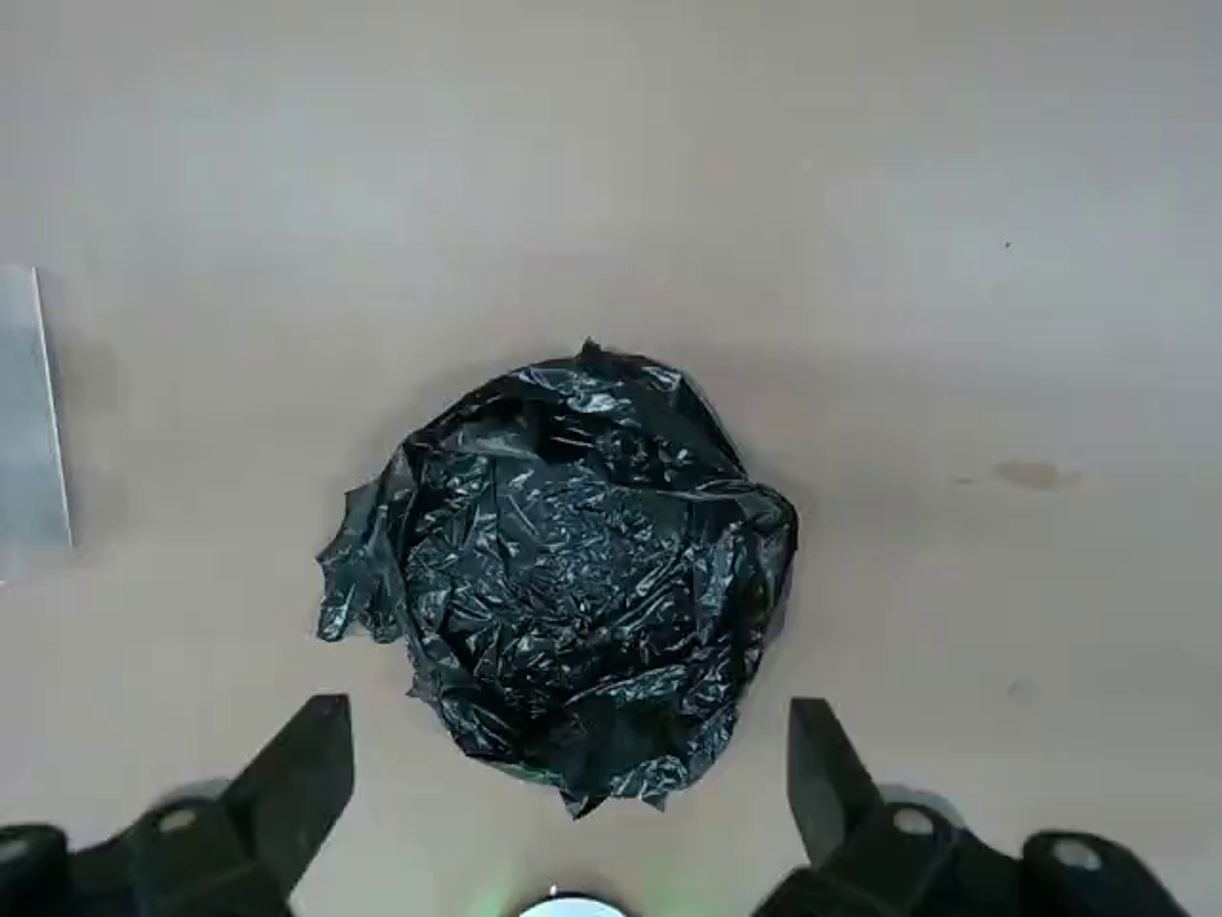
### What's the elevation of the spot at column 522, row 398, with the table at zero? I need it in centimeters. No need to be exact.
7cm

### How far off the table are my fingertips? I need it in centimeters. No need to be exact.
46cm

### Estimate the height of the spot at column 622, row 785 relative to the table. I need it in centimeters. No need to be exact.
8cm

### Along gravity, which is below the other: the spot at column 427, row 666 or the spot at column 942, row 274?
the spot at column 942, row 274

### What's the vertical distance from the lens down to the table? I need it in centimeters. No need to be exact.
59cm

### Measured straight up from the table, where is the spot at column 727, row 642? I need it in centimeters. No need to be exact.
3cm

